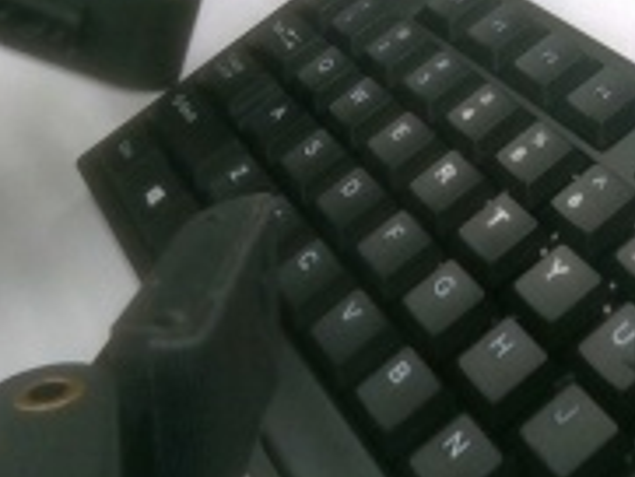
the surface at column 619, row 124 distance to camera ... 7 inches
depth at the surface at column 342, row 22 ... 9 inches
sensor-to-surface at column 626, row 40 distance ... 8 inches
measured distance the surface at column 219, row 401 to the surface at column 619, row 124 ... 5 inches
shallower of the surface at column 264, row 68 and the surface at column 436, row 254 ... the surface at column 436, row 254
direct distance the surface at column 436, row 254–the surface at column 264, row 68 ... 4 inches
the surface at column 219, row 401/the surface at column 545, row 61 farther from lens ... the surface at column 545, row 61
